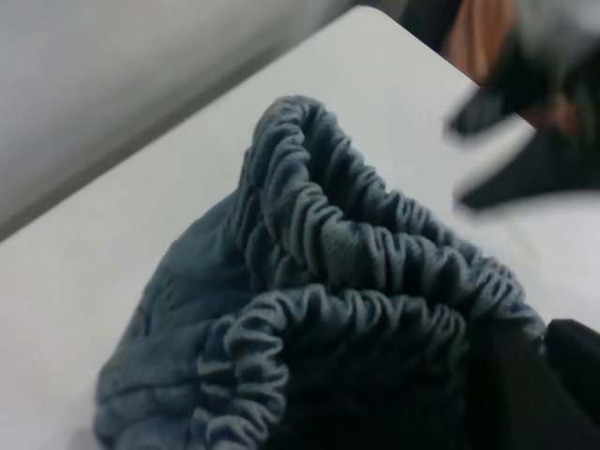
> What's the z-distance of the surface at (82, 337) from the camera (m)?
About 0.480 metres
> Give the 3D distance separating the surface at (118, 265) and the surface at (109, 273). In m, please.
About 0.011 metres
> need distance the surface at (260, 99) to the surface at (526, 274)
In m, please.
About 0.371 metres
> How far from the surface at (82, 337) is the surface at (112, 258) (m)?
About 0.080 metres
